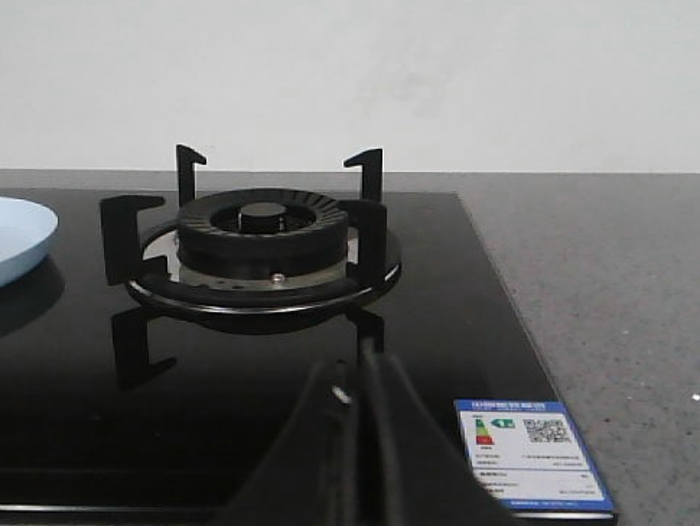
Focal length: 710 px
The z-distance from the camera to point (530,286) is 44.5 cm.
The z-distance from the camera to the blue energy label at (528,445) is 27.7 cm.
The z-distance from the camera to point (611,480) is 27.0 cm.
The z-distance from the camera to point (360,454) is 9.9 cm.
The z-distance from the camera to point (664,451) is 28.8 cm.
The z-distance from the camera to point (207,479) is 25.9 cm.
